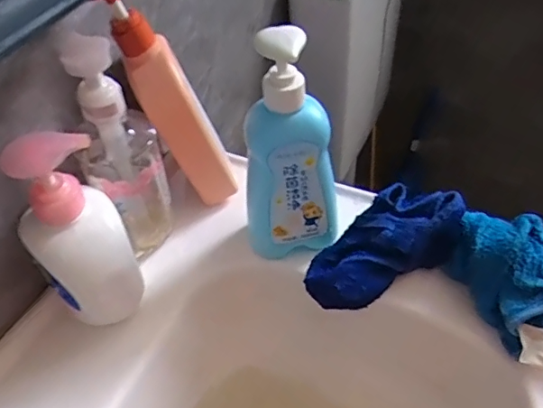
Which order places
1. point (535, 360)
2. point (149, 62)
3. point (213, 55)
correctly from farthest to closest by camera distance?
point (213, 55), point (149, 62), point (535, 360)

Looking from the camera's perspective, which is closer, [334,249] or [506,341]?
[506,341]

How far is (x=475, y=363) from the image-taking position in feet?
1.347

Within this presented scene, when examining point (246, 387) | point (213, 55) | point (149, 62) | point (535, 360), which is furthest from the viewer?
point (213, 55)

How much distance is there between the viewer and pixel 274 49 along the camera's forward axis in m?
0.335

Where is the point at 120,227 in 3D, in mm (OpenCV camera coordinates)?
(-117, 18, 389)

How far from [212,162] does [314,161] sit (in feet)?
0.411

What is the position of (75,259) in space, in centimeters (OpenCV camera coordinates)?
(-14.2, 4.0, 36.4)

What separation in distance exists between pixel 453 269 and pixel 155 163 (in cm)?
27.4

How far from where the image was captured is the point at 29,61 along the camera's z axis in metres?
0.378

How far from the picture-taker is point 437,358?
43.6 cm

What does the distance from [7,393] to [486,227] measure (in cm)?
41.0

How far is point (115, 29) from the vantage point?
40.9 cm

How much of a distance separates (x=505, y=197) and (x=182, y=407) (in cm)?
132.6

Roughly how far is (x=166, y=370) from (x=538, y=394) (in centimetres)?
30.1

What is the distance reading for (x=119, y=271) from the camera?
0.388 meters

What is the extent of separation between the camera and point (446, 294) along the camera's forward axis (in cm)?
43.8

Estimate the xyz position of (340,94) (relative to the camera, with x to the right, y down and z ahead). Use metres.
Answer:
(0.118, -0.187, 0.860)

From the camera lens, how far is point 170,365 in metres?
0.453

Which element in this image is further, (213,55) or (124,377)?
(213,55)

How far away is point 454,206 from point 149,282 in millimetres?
277

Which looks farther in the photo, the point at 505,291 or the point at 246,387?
the point at 246,387

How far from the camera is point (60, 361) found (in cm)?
42.9
